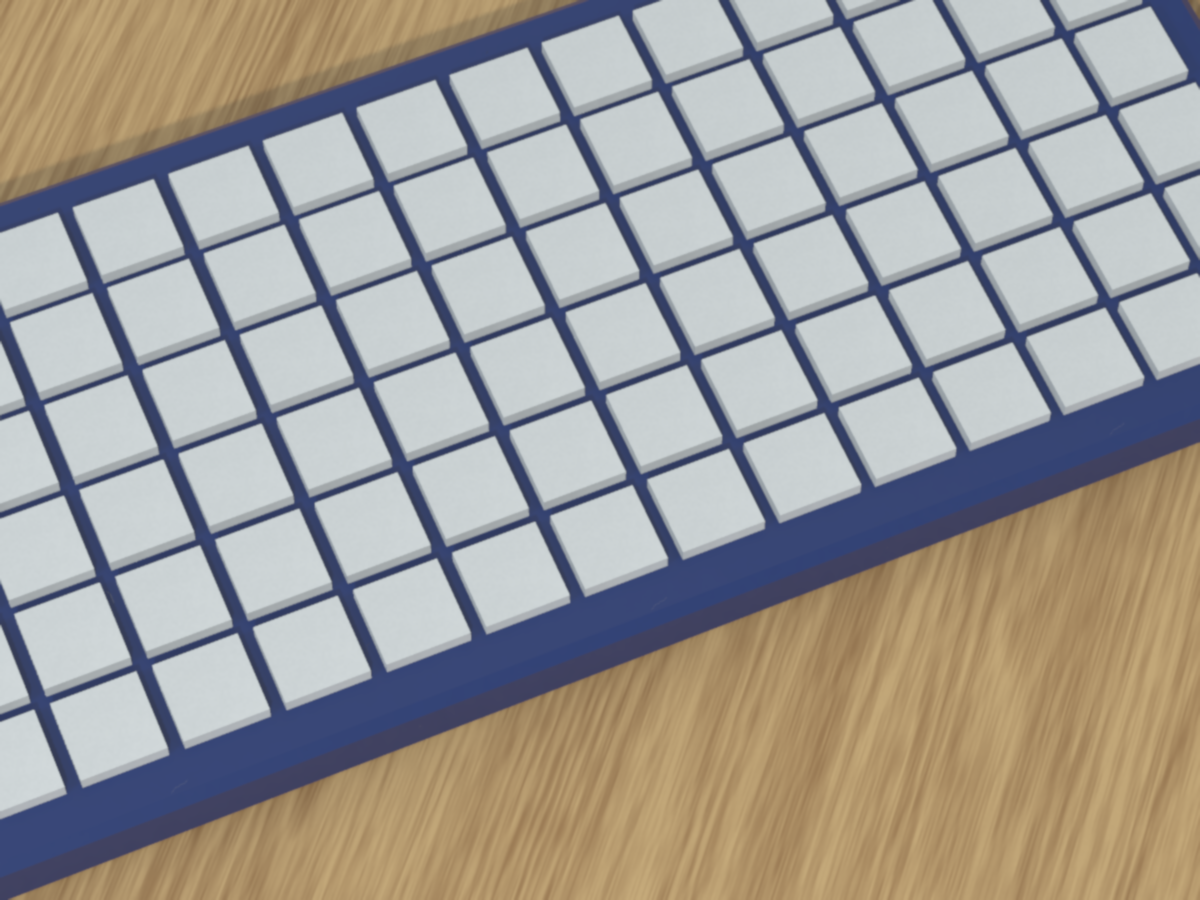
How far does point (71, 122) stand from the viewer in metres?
0.803

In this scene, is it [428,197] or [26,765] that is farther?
[428,197]

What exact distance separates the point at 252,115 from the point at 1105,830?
0.211 metres

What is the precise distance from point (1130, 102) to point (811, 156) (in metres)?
0.062

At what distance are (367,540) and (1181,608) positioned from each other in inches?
5.85

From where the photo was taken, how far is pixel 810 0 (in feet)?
2.613

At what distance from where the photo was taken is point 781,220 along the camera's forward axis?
773 mm

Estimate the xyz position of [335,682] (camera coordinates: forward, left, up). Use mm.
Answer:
(727, 46, -41)

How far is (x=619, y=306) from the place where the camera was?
764 millimetres

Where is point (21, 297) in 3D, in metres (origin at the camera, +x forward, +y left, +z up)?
(0.764, 0.107, 0.028)

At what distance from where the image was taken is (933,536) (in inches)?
29.68

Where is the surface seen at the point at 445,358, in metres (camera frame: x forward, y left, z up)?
(0.758, 0.028, 0.017)

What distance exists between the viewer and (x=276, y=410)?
2.481ft

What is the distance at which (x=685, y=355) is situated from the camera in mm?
762

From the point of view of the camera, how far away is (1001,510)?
29.78 inches

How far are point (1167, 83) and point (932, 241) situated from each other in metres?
0.059

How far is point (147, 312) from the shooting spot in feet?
2.503

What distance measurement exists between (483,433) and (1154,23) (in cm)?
15.5

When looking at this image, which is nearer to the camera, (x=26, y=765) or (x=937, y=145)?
(x=26, y=765)

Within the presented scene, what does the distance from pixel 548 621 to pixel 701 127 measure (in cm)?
10.7
